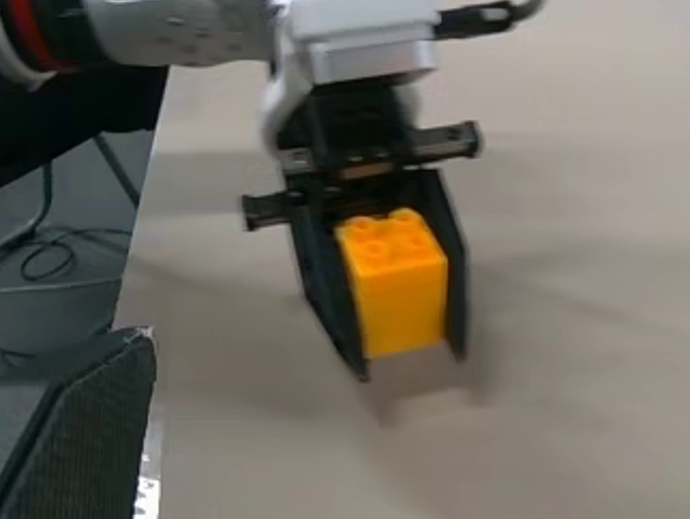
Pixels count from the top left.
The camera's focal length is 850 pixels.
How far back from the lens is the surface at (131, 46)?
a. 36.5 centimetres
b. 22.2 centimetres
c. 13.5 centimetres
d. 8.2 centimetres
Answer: a
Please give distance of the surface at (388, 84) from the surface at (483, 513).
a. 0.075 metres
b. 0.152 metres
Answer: b
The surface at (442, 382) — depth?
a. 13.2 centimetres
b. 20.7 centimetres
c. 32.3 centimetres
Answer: c
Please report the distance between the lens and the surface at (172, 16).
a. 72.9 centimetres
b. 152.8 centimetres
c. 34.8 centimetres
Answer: c
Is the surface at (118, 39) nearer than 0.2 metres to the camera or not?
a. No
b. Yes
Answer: a
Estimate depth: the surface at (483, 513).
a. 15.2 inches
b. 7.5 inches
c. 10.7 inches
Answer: c
